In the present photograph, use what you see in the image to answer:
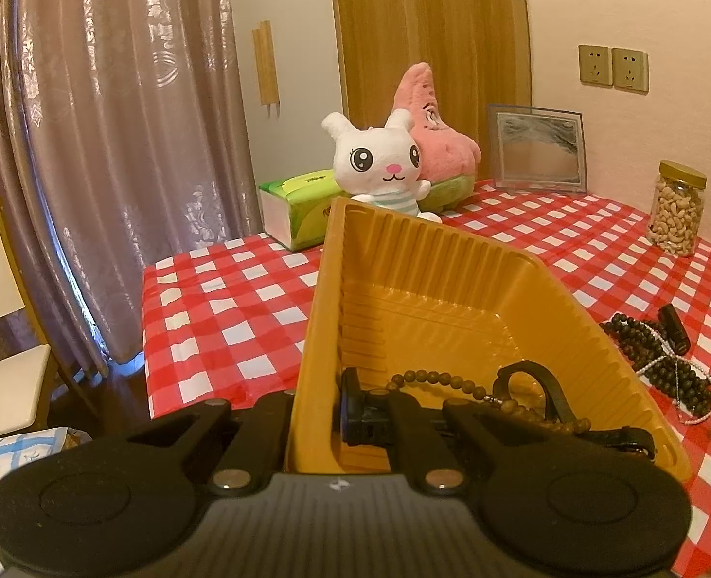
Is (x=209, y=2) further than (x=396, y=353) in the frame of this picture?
Yes

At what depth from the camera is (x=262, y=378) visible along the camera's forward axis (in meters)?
0.275

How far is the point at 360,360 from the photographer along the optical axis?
0.763 ft

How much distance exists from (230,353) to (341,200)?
16.3 centimetres

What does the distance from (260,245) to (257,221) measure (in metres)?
0.899

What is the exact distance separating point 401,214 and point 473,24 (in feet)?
1.852

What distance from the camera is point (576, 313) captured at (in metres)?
0.232

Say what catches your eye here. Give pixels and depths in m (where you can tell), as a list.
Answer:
- white bunny plush (382,166): 0.416 m
- pink star plush (436,124): 0.514 m
- tissue box (295,207): 0.443 m
- brown bead bracelet (446,380)
- black strap (548,392): 0.197 m
- yellow plastic tray (446,270): 0.315 m

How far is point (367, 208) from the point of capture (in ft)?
0.961

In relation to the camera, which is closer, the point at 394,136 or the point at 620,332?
the point at 620,332

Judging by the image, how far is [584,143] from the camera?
0.599 meters

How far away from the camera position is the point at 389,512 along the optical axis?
0.052 meters

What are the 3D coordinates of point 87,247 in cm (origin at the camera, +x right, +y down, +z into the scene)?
(-98.8, -15.1, 107.0)

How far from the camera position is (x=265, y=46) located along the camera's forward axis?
0.710 meters

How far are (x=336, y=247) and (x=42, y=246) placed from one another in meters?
1.323

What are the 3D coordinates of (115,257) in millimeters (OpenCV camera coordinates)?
(-904, -119, 1147)

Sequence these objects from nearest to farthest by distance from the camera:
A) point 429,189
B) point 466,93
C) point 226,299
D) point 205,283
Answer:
point 226,299 < point 205,283 < point 429,189 < point 466,93

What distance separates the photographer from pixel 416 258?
31.1 cm
